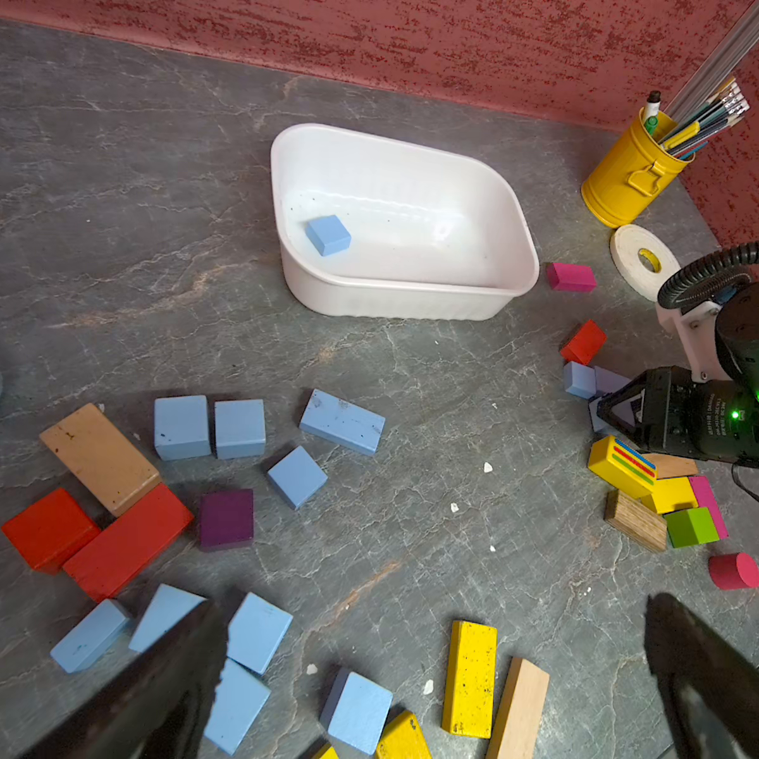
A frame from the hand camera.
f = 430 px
Question: Someone told to hand over the left one of the wood block at x=88, y=444 and the blue cube at x=236, y=415, as seen in this photo, gives the wood block at x=88, y=444. Was that wrong?
Answer: no

Question: With x increasing toward the image's left edge, which of the wood block at x=88, y=444 or the purple block at x=228, y=510 has the smaller x?
Answer: the purple block

Question: Hooking the purple block at x=228, y=510 and towing it leftward across the picture would take it which way, away from the centre or toward the centre?
Answer: away from the centre

